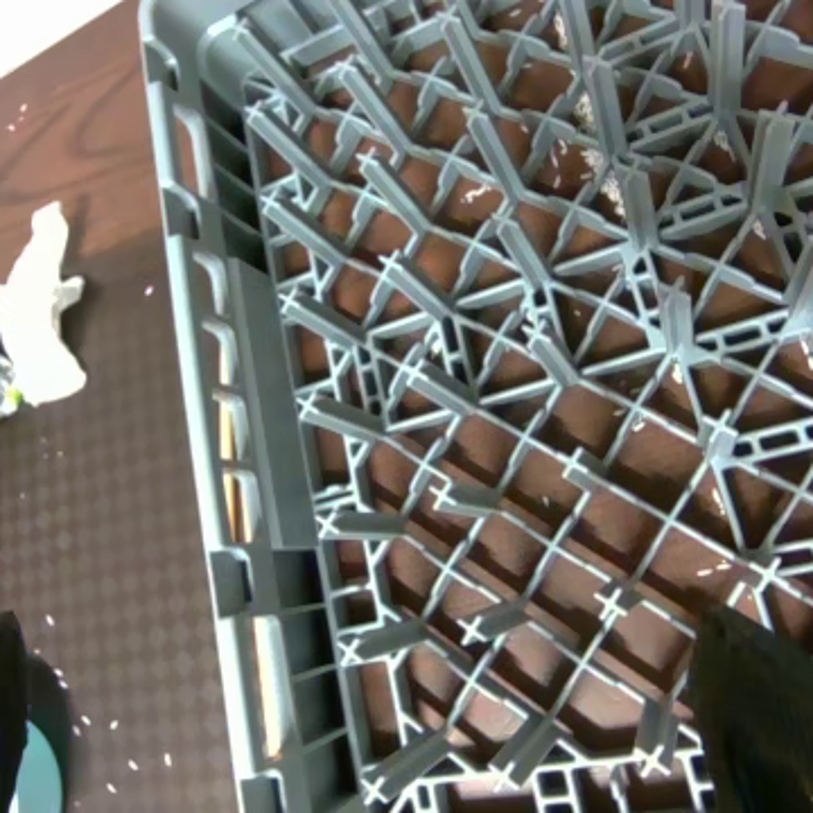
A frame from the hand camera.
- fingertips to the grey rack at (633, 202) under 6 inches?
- No
